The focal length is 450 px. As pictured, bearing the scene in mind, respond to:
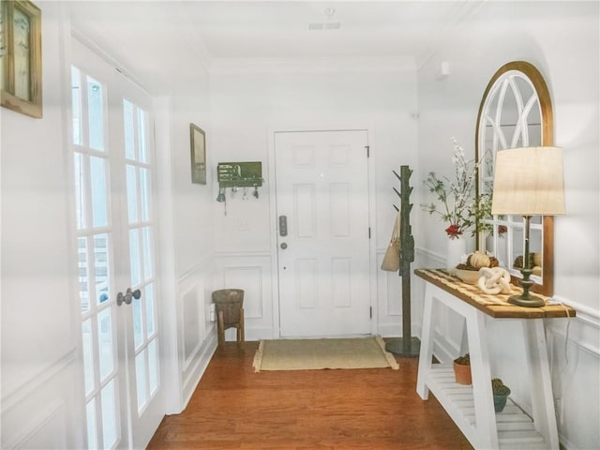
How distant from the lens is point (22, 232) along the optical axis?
1083 millimetres

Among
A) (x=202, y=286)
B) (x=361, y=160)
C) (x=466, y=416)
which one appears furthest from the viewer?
(x=361, y=160)

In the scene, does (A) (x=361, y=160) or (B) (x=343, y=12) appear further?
(A) (x=361, y=160)

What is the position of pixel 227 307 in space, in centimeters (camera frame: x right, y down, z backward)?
(-55, 62, -341)

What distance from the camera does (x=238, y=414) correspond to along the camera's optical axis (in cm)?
240

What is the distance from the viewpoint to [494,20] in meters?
2.26

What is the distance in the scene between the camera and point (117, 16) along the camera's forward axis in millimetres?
1729

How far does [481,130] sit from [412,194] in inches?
48.3

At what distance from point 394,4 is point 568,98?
128cm

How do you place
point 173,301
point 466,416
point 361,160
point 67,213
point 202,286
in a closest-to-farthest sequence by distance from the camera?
point 67,213
point 466,416
point 173,301
point 202,286
point 361,160

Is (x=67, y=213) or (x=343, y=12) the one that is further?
(x=343, y=12)

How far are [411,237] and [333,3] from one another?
164 centimetres

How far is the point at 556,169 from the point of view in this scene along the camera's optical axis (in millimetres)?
1582

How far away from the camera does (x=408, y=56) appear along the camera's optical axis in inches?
139

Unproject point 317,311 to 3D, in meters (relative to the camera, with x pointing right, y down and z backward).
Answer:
(0.14, 0.71, -3.68)

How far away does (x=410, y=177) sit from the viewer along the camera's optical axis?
3.49 metres

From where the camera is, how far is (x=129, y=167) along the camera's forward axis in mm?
2008

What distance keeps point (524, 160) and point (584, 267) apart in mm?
441

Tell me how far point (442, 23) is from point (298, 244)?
6.15ft

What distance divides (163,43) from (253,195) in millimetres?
1520

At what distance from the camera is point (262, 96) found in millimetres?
3578

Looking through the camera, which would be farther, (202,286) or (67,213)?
(202,286)

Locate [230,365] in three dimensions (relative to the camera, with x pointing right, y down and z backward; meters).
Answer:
(-0.49, 0.98, -3.14)
